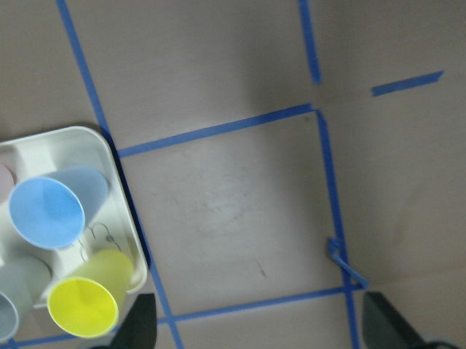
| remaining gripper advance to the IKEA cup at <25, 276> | 22.6 cm |
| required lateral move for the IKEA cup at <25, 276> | Left |
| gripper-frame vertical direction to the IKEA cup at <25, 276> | Down |
